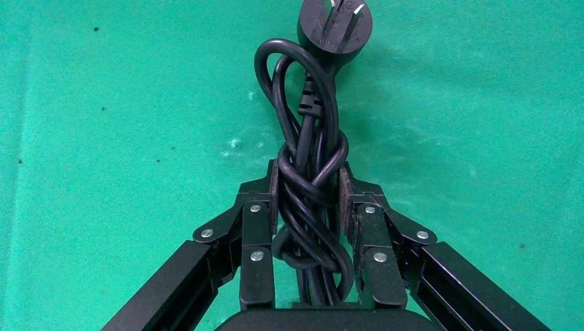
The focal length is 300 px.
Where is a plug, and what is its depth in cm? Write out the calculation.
Location: (335, 21)
Edges: (298, 38), (368, 38)
Size in the image = 368 - 298 = 70 px
Real size ≈ 3.2 cm
Depth = focal length × real size / size in the image = 300 × 3.2 / 70 = 13.7 cm
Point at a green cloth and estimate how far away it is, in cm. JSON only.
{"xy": [140, 129], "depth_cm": 18.9}
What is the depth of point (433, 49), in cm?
16.8
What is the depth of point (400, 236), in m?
0.113
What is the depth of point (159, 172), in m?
0.192
